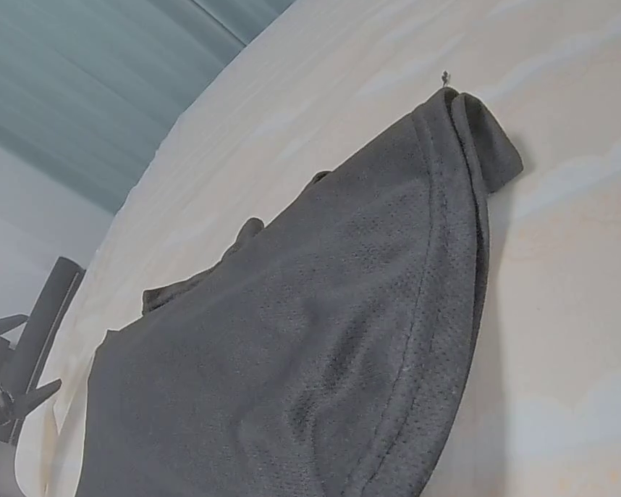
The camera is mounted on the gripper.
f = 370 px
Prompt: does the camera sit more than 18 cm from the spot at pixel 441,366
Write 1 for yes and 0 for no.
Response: 0

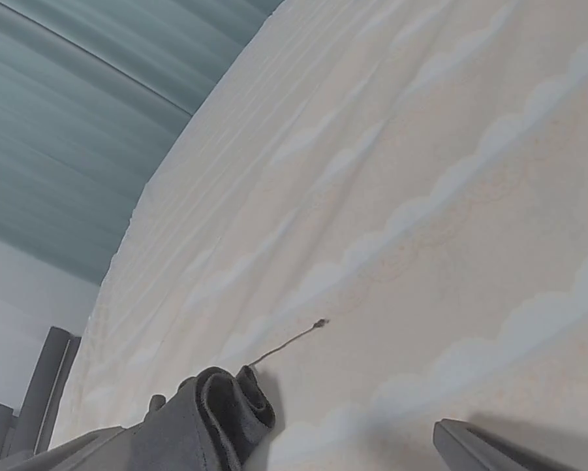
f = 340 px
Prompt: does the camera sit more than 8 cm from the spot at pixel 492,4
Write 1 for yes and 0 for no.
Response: 1

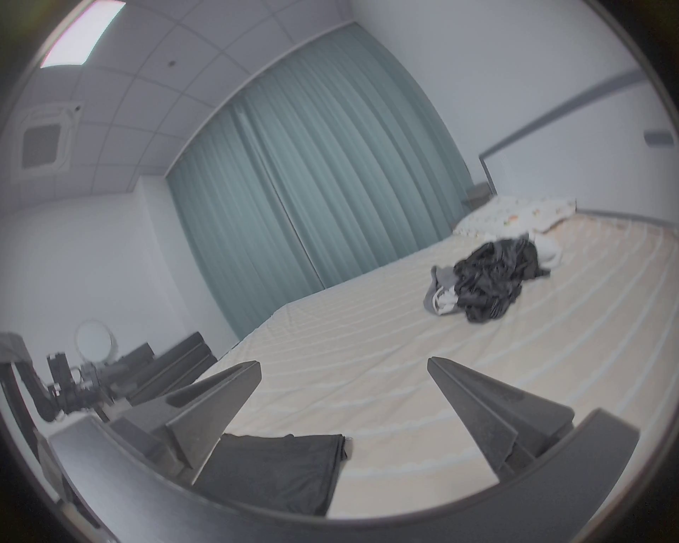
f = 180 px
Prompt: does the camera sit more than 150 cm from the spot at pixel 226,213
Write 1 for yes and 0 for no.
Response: 1

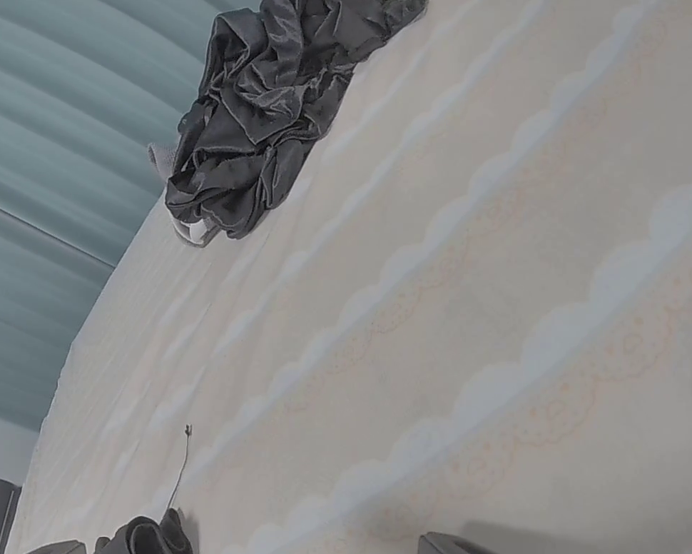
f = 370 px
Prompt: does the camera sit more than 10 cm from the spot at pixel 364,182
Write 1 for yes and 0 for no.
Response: 1

